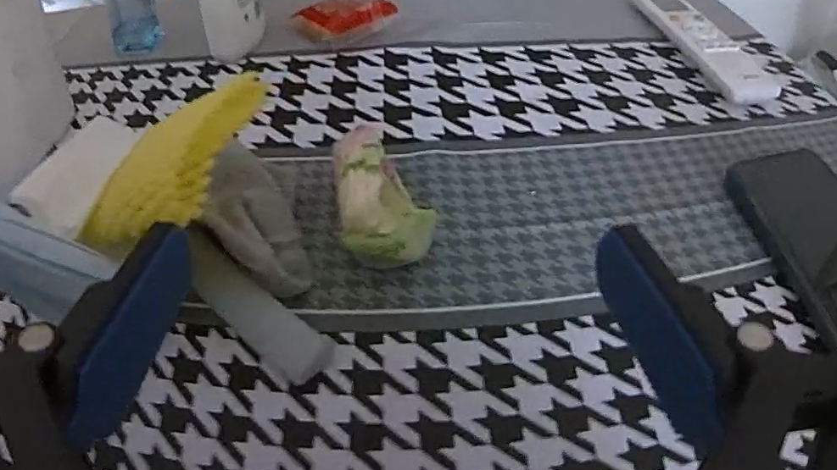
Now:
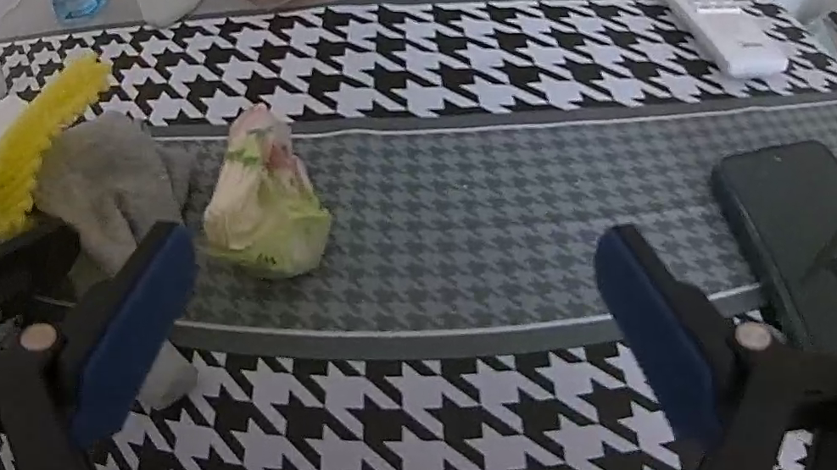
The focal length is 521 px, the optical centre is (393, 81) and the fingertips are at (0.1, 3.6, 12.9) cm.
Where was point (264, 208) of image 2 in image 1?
[386, 208]
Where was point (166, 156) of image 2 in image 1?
[275, 171]
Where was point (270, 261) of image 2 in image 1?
[402, 247]
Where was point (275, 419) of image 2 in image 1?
[407, 382]
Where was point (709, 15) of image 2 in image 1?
[714, 54]
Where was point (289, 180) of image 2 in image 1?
[394, 189]
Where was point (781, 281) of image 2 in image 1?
[789, 253]
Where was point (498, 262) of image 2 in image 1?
[568, 248]
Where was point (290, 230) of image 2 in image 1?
[409, 225]
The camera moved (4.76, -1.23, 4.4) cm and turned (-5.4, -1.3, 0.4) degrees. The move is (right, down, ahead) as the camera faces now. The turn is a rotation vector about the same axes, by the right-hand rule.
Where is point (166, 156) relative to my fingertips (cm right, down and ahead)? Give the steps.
In image 1: (275, 171)
Lens distortion: too large to triangulate
Depth by eye ≈ 23.0 cm
Right of the camera ≈ -10.8 cm
Down from the camera ≈ 3.6 cm
From the fingertips = (right, down, depth) − fingertips = (-10.8, 3.6, 23.0) − (0.1, 3.6, 12.9) = (-10.9, 0.0, 10.1) cm
Is that point where the fingertips would close? no
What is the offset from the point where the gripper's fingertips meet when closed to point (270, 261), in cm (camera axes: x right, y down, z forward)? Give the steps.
In image 1: (402, 247)
Lens distortion: small
Without the rotation = (402, 247) rotated by (5.4, 1.3, -0.4) degrees = (414, 194)
Shift in x = 414 − 270 = 144 px
Pixels from centre = 414 − 393 = 21 px
Depth = (focal length × move right − pixels from centre × move ahead) / shift = (521 × 4.76 − 21 × 4.4) / 144 = (2479.96 − 92.4) / 144 = 2387.56 / 144 = 16.6 cm
Right of the camera ≈ -4.2 cm
Down from the camera ≈ 6.1 cm
From the fingertips = (right, down, depth) − fingertips = (-4.2, 6.1, 16.6) − (0.1, 3.6, 12.9) = (-4.3, 2.5, 3.7) cm
Is that point where the fingertips would close? no
